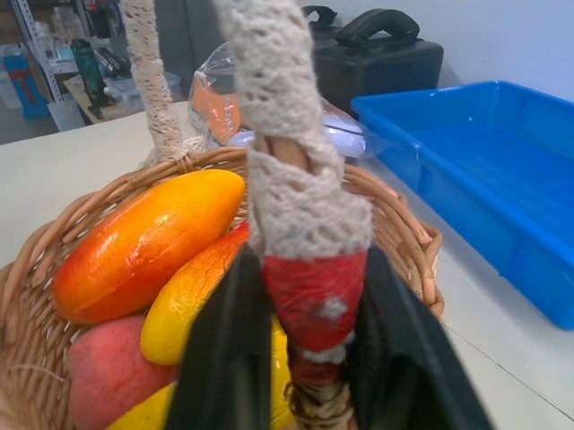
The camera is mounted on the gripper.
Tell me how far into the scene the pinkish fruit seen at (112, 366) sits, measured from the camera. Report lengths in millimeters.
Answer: 158 mm
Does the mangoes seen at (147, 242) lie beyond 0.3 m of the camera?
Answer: no
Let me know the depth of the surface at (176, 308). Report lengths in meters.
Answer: 0.158 m
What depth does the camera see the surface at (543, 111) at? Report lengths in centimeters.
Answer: 47.8 cm
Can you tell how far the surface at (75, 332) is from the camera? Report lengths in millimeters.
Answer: 190 mm
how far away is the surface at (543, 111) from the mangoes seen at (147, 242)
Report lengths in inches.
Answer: 21.4 in
